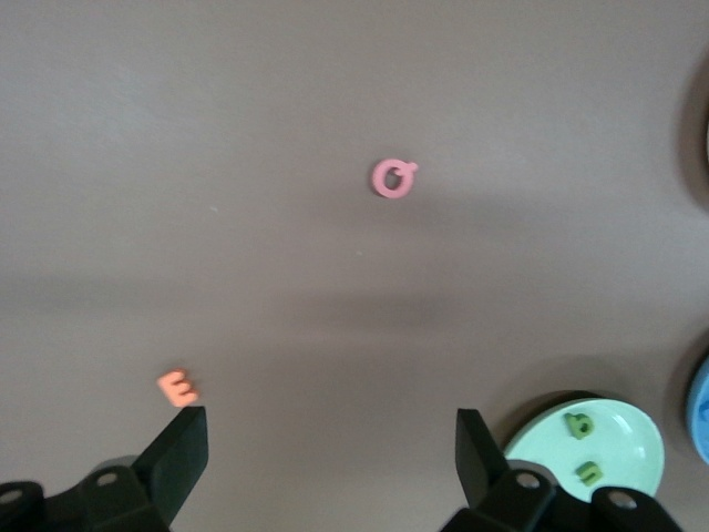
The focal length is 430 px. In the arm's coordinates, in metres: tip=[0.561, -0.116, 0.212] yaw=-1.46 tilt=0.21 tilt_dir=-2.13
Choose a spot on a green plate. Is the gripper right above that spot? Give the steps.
Green plate: pixel (596, 443)
Spot straight below the gripper: (303, 288)
Offset right in the image ≈ 0.314 m
Offset up in the image ≈ -0.198 m
Image right, in the arm's axes = (cos(yaw), sin(yaw)) = (cos(-1.46), sin(-1.46)) = (0.111, -0.994)
Image up, in the arm's axes = (-sin(yaw), cos(yaw)) = (0.994, 0.111)
Move = offset right · image right + offset up · image up = 0.314 · (0.111, -0.994) + (-0.198) · (0.994, 0.111) = (-0.162, -0.334) m
New position = tip + move = (0.561, -0.116) + (-0.162, -0.334) = (0.399, -0.450) m
Length of the move = √((-0.162)² + (-0.334)²) = 0.371 m
Lined up (within 0.02 m)? 0.371 ≥ 0.02, so no
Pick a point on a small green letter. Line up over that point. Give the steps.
Small green letter: pixel (579, 423)
Spot straight below the gripper: (303, 288)
Offset right in the image ≈ 0.284 m
Offset up in the image ≈ -0.165 m
Image right, in the arm's axes = (cos(yaw), sin(yaw)) = (cos(-1.46), sin(-1.46)) = (0.111, -0.994)
Image up, in the arm's axes = (-sin(yaw), cos(yaw)) = (0.994, 0.111)
Move = offset right · image right + offset up · image up = 0.284 · (0.111, -0.994) + (-0.165) · (0.994, 0.111) = (-0.132, -0.301) m
New position = tip + move = (0.561, -0.116) + (-0.132, -0.301) = (0.429, -0.417) m
Length of the move = √((-0.132)² + (-0.301)²) = 0.329 m
Lined up to begin with (within 0.02 m)? 0.329 ≥ 0.02, so no
